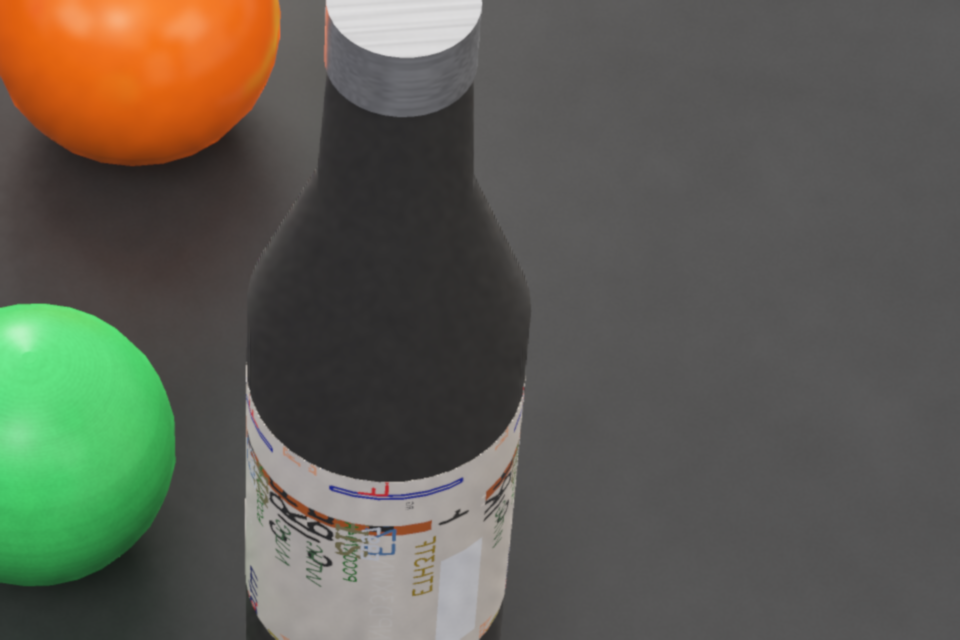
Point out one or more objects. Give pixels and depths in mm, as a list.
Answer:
- bottle (386, 354): 801 mm

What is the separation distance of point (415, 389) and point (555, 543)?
0.162m

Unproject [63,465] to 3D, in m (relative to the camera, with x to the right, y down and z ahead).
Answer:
(-0.095, 0.033, 0.898)

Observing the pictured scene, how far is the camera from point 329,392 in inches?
31.82

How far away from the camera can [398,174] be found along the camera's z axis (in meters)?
0.772

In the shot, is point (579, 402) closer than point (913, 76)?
Yes

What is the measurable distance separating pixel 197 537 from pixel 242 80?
0.121 metres

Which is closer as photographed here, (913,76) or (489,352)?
(489,352)

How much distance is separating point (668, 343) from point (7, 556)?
0.189 meters

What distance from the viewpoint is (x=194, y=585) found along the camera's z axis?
0.947 m

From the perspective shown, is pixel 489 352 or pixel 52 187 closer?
pixel 489 352

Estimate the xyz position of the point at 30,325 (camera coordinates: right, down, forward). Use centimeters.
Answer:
(-10.4, 0.1, 91.2)

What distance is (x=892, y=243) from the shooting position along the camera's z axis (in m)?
1.025

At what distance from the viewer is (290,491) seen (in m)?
0.841

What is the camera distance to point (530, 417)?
3.227 feet

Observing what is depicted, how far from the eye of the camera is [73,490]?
900 mm

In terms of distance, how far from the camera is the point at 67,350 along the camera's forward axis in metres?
0.907

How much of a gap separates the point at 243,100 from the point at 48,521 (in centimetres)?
14.9
